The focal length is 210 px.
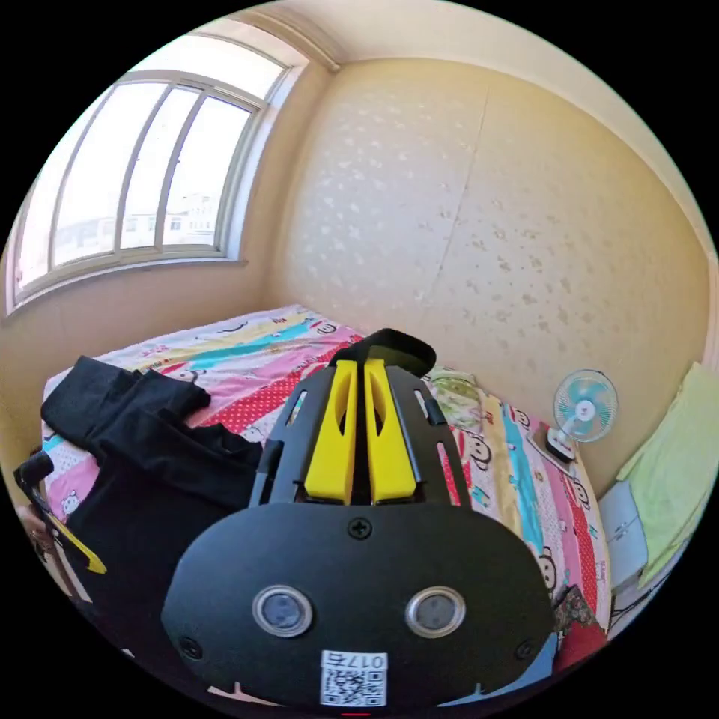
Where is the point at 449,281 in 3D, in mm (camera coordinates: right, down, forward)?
(652, -598, 1315)

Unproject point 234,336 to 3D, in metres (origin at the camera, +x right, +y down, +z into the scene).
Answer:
(-0.716, -0.182, 1.114)

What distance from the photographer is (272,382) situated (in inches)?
35.11

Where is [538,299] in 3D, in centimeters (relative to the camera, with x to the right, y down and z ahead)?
(124.0, -46.2, 105.3)

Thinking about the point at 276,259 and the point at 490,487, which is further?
the point at 276,259

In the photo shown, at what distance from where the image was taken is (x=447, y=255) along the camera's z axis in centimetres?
125.9

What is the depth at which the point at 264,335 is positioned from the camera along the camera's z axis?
1.232 m

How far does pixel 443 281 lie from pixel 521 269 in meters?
0.570

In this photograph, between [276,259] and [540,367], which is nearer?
[540,367]

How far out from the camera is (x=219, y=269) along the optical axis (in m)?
1.490

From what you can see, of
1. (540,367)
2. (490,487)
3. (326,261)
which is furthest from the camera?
(326,261)

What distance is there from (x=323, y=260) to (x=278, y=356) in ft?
3.480

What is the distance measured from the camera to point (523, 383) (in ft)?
4.087

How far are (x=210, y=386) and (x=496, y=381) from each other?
5.716 feet

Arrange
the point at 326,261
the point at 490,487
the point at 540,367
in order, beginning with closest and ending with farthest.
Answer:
the point at 490,487 < the point at 540,367 < the point at 326,261

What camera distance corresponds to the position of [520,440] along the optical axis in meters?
0.986

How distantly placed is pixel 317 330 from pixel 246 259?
3.550 ft

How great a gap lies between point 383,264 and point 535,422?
5.425 ft

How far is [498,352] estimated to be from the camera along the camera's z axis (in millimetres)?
1289

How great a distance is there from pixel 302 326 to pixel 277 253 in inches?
39.13

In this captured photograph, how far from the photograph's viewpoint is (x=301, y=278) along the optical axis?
6.009 ft

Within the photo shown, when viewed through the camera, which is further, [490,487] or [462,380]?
[462,380]

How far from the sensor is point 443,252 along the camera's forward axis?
49.78 inches
